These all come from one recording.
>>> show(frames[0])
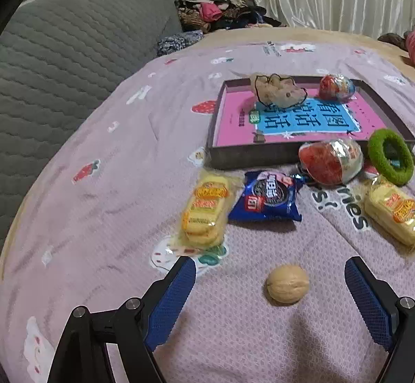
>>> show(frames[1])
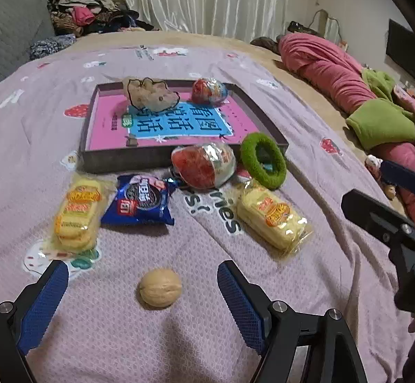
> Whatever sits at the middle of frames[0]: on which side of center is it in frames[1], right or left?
left
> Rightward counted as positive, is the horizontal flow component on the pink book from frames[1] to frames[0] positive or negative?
positive
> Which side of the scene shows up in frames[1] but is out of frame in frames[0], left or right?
right
